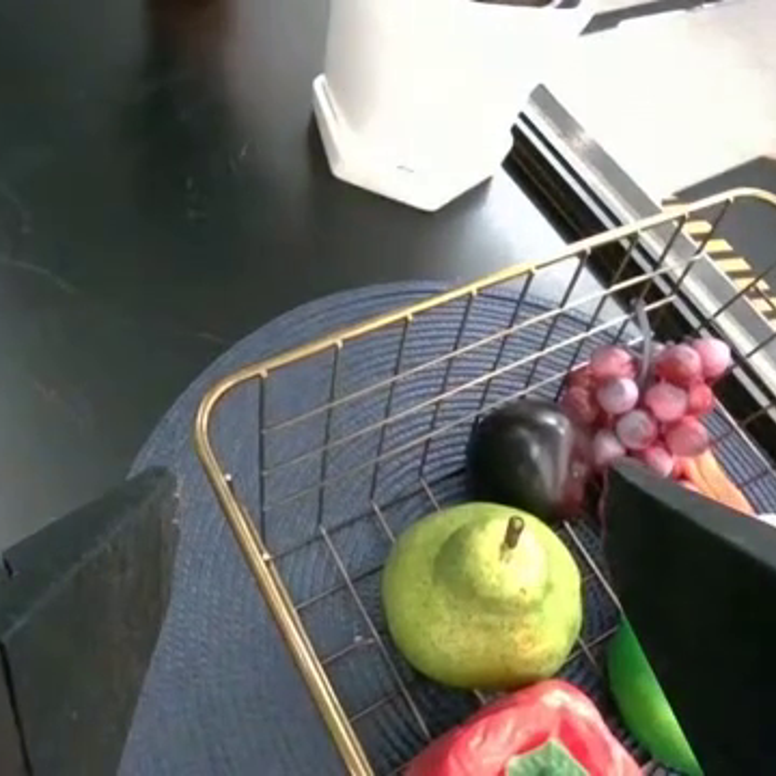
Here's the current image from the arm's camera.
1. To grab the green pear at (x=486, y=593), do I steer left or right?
Right
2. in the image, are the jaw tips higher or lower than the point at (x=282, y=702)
Higher
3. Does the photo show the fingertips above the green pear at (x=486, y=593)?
Yes
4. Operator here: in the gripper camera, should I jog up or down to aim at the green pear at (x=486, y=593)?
Down
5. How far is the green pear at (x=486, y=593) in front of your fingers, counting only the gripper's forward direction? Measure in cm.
About 10.5 cm
